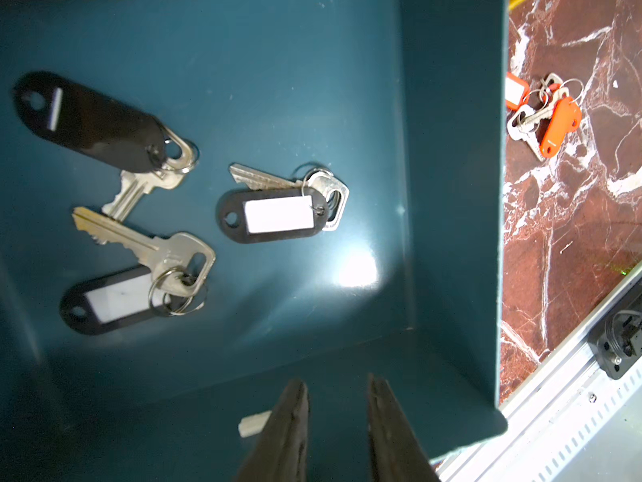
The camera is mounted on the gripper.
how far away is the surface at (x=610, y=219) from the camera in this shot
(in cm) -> 26.7 centimetres.
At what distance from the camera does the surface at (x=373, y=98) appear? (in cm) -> 14.6 centimetres.
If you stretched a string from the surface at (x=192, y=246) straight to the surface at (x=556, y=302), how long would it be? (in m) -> 0.345 metres.
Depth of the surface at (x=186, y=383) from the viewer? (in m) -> 0.173 metres.
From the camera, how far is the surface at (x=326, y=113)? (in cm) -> 14.3 centimetres.
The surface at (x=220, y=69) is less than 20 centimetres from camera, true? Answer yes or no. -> Yes.
